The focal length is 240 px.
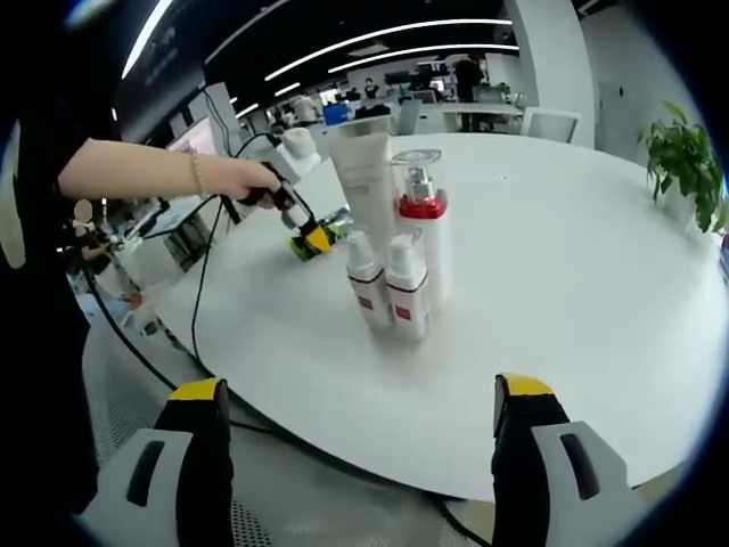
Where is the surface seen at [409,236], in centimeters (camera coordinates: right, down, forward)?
(3.6, -2.9, 17.2)

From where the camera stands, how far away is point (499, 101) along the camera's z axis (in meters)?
2.34

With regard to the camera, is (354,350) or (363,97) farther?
(363,97)

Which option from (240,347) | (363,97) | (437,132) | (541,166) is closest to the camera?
(240,347)

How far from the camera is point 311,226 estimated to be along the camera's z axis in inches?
14.62

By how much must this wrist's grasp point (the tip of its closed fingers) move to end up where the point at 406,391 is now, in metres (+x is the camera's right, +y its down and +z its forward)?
(0.031, 0.051, 0.075)

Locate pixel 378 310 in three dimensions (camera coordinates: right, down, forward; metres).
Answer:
(0.017, 0.033, 0.227)

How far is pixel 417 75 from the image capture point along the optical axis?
353.7cm

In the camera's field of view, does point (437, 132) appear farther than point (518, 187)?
Yes

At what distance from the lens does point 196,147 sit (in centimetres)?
60.2

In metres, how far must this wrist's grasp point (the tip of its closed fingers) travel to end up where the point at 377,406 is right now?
0.10

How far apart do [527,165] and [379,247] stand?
23.16 inches

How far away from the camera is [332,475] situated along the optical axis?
16.4cm

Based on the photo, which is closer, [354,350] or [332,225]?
[354,350]

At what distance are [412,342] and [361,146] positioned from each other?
19.1 cm

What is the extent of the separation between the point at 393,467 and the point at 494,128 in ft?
11.83

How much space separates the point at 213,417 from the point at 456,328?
231 mm

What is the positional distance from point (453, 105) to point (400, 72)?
2550 mm

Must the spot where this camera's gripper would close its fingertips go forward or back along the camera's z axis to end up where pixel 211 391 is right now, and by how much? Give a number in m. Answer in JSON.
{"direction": "back", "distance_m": 0.049}

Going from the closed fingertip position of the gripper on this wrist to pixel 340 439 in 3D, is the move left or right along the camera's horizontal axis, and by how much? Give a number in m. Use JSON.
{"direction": "left", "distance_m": 0.029}

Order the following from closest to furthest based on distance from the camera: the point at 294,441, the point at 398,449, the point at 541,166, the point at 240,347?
the point at 398,449, the point at 294,441, the point at 240,347, the point at 541,166

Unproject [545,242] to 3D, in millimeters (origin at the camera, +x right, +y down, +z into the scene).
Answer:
(281, -51, 287)

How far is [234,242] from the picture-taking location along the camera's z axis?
1.889 feet

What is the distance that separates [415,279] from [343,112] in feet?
9.48

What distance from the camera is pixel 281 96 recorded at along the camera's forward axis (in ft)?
13.33

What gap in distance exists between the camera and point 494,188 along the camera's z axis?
0.43 metres

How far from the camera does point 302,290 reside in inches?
13.78
